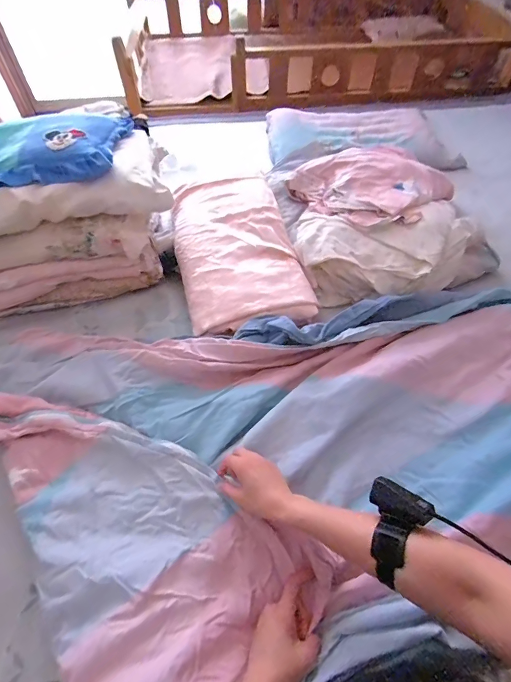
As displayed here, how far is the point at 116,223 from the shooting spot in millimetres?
768

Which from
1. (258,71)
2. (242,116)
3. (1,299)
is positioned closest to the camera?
(1,299)

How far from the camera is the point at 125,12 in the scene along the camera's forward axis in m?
2.099

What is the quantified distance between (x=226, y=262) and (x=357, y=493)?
0.563 metres

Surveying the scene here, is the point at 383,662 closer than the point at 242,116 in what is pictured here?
Yes

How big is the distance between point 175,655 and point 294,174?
42.29 inches

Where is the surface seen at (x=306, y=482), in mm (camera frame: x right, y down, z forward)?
(89, 245, 626)

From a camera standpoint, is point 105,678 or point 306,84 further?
point 306,84

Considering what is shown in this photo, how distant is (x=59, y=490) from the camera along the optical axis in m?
0.565

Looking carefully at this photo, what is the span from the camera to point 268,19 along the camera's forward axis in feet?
6.993

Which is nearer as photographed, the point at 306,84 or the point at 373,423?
the point at 373,423

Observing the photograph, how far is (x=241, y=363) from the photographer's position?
72.5 cm

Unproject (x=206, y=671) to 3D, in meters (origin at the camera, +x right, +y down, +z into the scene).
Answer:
(-0.061, 0.415, 0.454)

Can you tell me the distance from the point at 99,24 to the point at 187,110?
42.21 inches

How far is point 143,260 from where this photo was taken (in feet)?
2.805

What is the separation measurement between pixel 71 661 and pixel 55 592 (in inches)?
3.20

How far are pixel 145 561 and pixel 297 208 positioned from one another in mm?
906

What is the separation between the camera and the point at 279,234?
0.913 m

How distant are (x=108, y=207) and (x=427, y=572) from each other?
782mm

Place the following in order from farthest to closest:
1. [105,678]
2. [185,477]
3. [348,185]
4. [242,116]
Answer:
[242,116] > [348,185] > [185,477] > [105,678]

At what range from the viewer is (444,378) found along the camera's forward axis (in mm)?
761

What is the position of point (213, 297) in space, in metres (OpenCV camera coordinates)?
(-0.093, -0.096, 0.795)

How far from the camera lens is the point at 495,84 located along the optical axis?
149.0 centimetres
